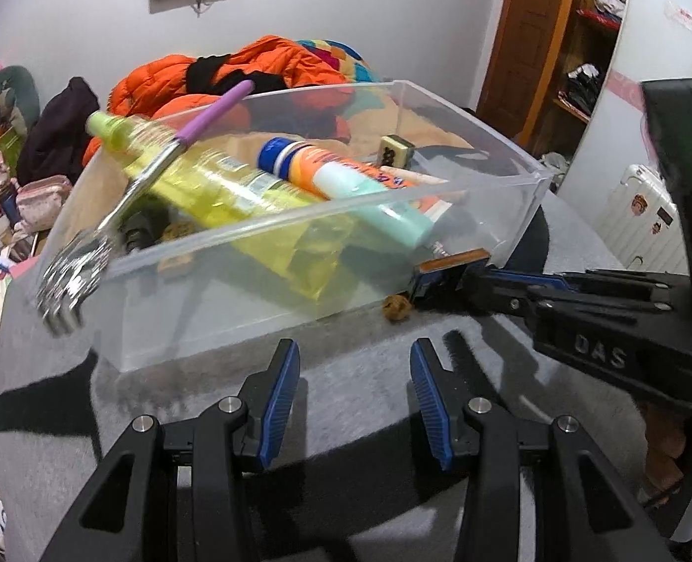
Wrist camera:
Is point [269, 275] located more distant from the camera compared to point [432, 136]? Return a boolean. false
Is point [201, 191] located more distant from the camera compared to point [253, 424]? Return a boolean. true
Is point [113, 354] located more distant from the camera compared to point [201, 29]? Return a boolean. false
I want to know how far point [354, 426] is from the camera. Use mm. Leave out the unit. 125
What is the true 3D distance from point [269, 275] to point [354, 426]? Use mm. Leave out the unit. 75
